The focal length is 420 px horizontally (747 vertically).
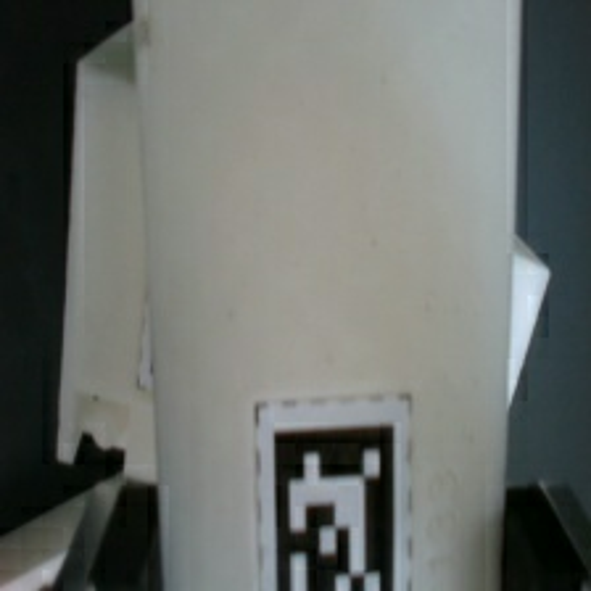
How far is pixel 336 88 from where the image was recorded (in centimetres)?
6.6

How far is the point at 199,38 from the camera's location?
0.07 metres

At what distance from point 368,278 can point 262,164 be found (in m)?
0.02

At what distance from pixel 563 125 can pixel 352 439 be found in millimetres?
243

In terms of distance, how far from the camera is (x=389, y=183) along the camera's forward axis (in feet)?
0.22

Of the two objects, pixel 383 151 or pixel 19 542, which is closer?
pixel 383 151

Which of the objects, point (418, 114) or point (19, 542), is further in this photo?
point (19, 542)

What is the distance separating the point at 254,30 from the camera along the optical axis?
0.213 ft

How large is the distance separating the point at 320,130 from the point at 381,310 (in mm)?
20

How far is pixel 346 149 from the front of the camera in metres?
0.07

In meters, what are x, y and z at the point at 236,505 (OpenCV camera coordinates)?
(-0.011, 0.021, 0.072)

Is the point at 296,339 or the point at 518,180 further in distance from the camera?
the point at 518,180

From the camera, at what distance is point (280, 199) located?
0.07 meters

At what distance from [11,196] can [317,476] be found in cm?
21.6

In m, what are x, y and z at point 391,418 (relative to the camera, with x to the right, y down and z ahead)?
(0.016, 0.012, 0.072)

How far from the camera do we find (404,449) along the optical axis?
2.85 inches

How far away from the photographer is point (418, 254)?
0.07 meters

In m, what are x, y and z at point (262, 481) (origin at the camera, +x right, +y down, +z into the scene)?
(-0.006, 0.018, 0.072)

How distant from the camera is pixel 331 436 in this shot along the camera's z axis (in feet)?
0.23

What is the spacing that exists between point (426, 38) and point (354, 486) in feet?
0.14

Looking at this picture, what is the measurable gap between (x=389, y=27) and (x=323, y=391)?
3.5 cm
